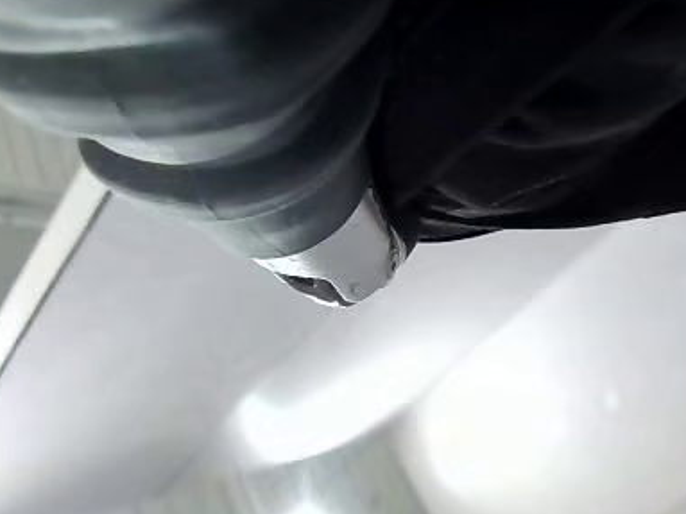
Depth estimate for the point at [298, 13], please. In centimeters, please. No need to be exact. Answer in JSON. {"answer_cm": 5}
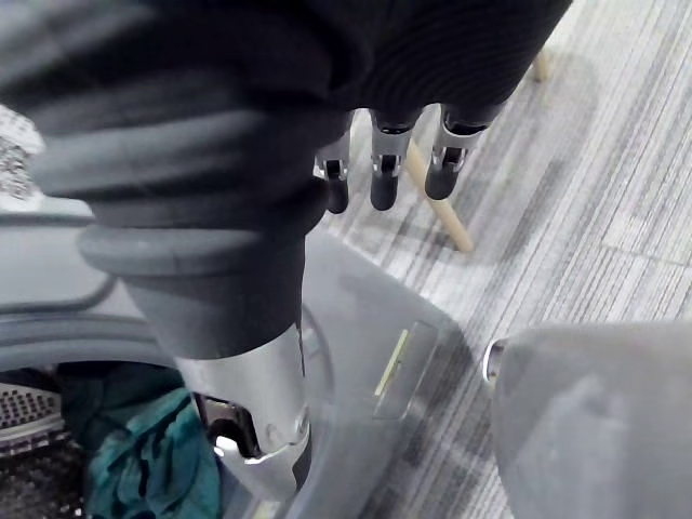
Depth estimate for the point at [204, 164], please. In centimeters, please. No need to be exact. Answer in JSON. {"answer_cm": 4}
